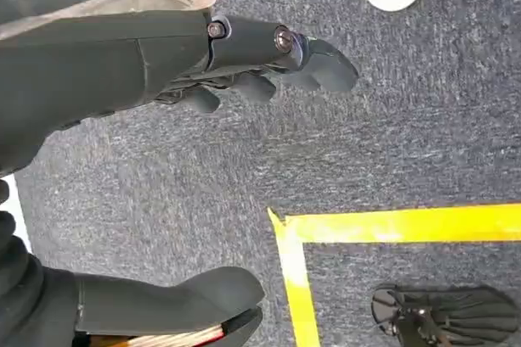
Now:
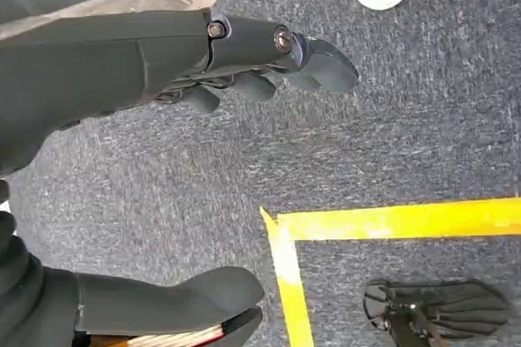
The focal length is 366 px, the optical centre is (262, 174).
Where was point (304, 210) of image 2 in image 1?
[312, 213]
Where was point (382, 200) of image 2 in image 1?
[392, 203]
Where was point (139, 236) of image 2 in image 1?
[148, 235]
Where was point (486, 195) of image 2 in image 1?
[498, 200]
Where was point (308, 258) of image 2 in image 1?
[316, 260]
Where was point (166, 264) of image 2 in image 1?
[173, 264]
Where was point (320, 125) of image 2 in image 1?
[330, 127]
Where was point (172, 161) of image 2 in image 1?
[180, 162]
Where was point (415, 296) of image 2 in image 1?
[424, 301]
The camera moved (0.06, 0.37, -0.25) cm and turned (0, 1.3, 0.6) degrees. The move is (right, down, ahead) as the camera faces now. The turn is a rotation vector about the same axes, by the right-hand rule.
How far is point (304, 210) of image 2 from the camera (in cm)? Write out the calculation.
Same point in image 1: (312, 213)
Lens distortion: small
Corrected for the turn = (312, 213) rotated by (0, -1.3, -0.6) degrees = (304, 212)
Disparity in y = 212 − 210 = 2 px, too small to triangulate
Depth ≈ 75.5 cm
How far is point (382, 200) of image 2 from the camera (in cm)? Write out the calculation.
Same point in image 1: (392, 203)
Lens distortion: small
Corrected for the turn = (392, 203) rotated by (0, -1.3, -0.6) degrees = (383, 201)
Disparity in x = 383 − 382 = 1 px, too small to triangulate
Depth ≈ 66.4 cm
